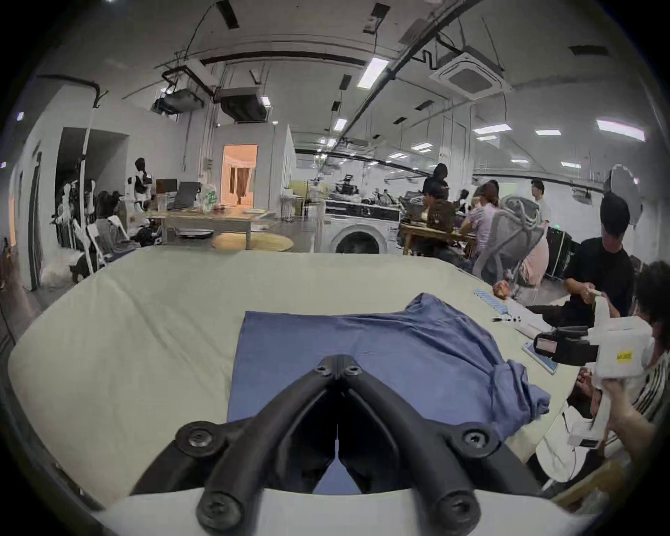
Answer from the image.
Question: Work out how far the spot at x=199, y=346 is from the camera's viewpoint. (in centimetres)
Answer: 32.5 cm.

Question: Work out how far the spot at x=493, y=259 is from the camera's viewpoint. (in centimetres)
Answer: 111.3 cm.

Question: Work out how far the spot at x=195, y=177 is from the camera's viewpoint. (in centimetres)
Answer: 428.1 cm.

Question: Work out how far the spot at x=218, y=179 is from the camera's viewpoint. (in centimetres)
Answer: 498.9 cm.

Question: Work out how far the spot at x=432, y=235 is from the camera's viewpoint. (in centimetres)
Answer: 148.8 cm.

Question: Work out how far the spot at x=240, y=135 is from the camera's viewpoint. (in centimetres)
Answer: 468.9 cm.

